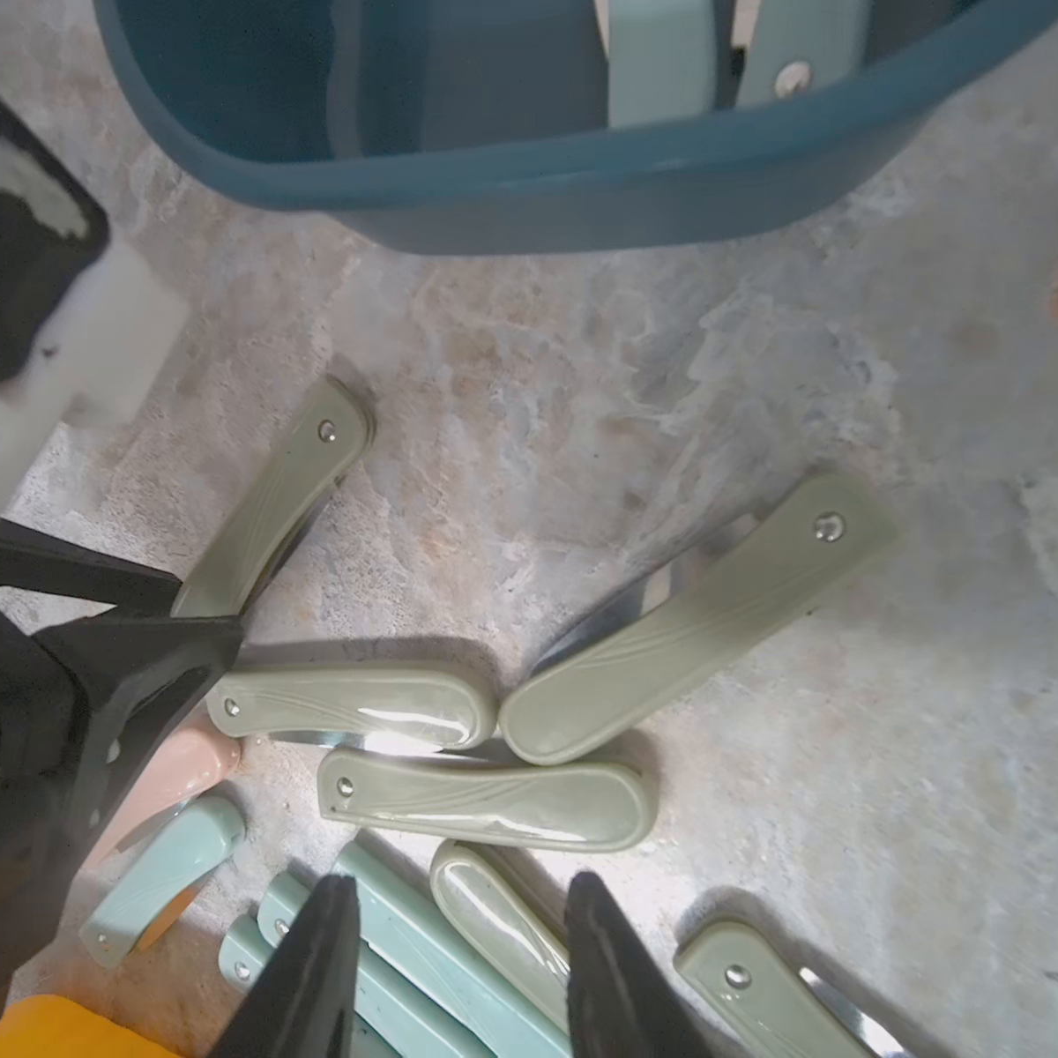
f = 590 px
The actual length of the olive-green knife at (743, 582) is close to 4.1 inches.
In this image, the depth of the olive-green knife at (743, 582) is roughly 5.5 inches.
